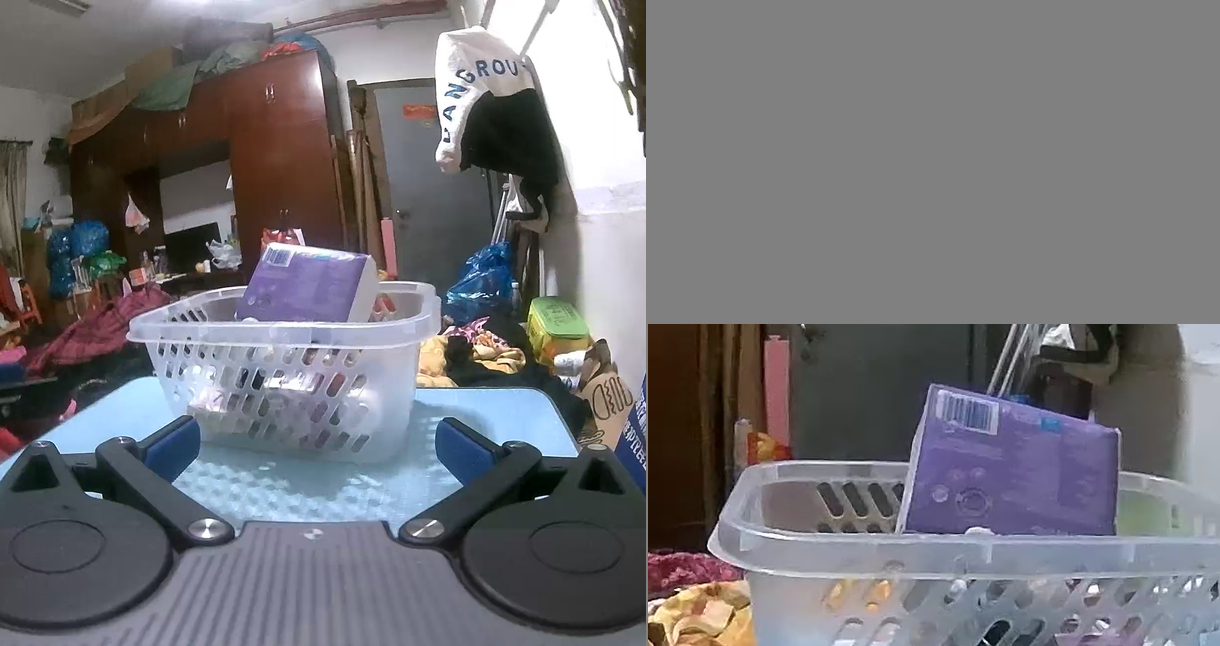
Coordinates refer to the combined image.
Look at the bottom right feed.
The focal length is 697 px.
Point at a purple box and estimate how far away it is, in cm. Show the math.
Location: (1017, 465)
Edges: (910, 459), (1118, 471)
Size in the image = √((1118 - 910)² + (471 - 459)²) = 208 px
True size ≈ 12.1 cm
Distance from the camera = focal length · true size / size in the image = 697 · 12.1 / 208 = 40.5 cm
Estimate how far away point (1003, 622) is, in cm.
30.3
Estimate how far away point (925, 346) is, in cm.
277.2
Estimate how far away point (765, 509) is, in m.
0.406
